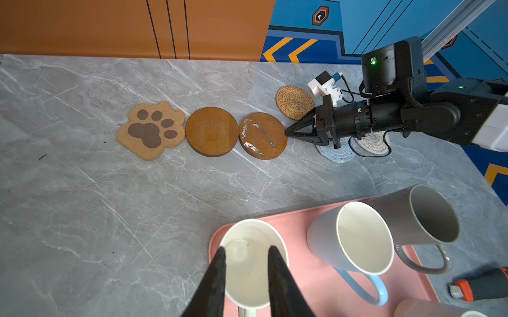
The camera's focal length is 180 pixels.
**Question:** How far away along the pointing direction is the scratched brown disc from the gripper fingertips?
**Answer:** 11.9 inches

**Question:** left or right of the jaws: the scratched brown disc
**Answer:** right

